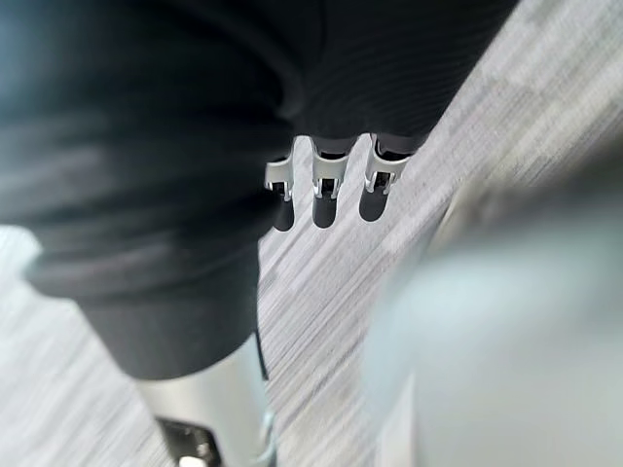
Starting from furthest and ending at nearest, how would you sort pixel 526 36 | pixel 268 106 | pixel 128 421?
pixel 128 421, pixel 526 36, pixel 268 106

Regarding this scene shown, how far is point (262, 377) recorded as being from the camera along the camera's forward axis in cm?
8.2

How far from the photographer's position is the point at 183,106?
0.045 metres

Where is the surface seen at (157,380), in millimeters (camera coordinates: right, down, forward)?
(-32, 30, 65)

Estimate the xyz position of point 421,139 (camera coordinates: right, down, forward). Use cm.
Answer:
(4.5, -4.1, 11.4)

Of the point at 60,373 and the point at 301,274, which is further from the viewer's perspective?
the point at 60,373

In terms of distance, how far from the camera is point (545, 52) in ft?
1.646

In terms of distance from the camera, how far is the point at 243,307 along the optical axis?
6.8cm

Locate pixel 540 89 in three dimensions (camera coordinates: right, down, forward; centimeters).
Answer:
(41.1, -27.2, 51.1)

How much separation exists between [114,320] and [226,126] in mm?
44

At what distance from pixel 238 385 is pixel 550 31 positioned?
2.401ft

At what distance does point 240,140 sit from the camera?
0.173 ft

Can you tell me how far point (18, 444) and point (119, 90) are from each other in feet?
4.827

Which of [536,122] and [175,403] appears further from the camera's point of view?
[536,122]

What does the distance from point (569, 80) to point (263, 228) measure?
692 mm

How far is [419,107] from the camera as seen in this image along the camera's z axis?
0.081m

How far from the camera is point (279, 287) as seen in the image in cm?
68.5

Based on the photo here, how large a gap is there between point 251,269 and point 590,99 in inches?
27.37

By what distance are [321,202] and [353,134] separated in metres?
0.097

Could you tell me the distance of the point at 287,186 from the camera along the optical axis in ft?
0.527

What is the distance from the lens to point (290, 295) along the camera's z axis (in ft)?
2.218

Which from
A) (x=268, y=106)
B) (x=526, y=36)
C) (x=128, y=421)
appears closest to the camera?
(x=268, y=106)

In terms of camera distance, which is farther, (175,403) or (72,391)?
(72,391)
